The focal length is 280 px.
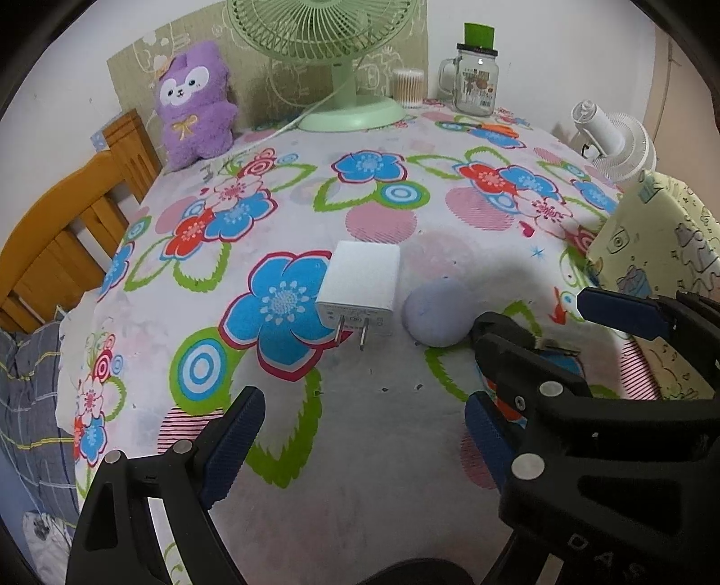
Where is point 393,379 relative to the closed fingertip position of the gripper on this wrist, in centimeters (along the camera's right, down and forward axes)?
(1.5, -0.3, 0.4)

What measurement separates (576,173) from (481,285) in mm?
298

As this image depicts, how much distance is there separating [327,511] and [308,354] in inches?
3.20

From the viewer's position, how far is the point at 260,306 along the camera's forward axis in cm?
16.5

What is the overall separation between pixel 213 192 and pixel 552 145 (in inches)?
19.80

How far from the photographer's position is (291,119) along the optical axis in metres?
0.380

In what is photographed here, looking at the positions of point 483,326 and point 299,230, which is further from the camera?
point 299,230

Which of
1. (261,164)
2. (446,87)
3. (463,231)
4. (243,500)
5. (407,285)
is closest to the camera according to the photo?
(243,500)

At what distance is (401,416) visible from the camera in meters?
0.124

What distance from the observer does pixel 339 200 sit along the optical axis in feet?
0.722

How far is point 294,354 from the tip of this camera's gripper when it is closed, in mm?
42

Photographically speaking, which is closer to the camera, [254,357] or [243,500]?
[243,500]

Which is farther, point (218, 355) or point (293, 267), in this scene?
point (293, 267)

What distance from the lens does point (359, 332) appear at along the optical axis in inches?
5.90

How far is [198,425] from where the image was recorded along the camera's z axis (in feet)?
0.408

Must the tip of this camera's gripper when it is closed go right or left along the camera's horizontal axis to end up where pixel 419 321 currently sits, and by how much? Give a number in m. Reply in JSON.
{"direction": "right", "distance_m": 0.030}

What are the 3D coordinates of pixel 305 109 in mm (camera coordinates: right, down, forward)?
(-93, -331, 351)

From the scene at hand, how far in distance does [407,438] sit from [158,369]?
0.159m

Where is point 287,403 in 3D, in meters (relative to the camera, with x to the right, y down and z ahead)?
(-0.038, 0.045, 0.131)

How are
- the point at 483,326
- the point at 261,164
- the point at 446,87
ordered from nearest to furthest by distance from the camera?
1. the point at 483,326
2. the point at 261,164
3. the point at 446,87

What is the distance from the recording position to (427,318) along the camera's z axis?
143 mm

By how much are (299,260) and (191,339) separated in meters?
0.091

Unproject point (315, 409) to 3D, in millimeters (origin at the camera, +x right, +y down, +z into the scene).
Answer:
(-23, 46, 128)

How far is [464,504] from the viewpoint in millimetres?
98

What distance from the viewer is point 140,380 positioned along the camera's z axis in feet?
0.456

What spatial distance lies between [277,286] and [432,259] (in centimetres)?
10.2

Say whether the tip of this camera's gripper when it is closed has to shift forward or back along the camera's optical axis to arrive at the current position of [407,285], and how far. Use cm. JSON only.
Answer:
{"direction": "forward", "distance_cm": 3.5}
